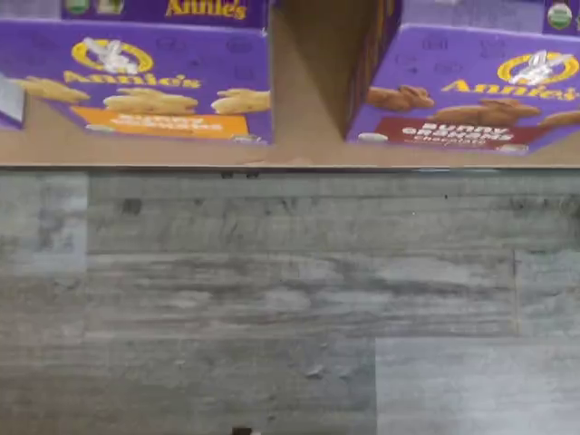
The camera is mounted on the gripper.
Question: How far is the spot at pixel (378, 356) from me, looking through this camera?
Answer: approx. 0.473 metres

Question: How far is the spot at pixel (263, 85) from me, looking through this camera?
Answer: approx. 0.277 metres

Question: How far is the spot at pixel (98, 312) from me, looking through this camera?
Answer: approx. 0.469 metres

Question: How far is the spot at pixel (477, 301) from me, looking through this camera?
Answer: approx. 0.479 metres

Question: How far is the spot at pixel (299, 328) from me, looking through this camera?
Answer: approx. 0.473 metres

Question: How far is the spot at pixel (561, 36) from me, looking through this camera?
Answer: approx. 0.219 metres

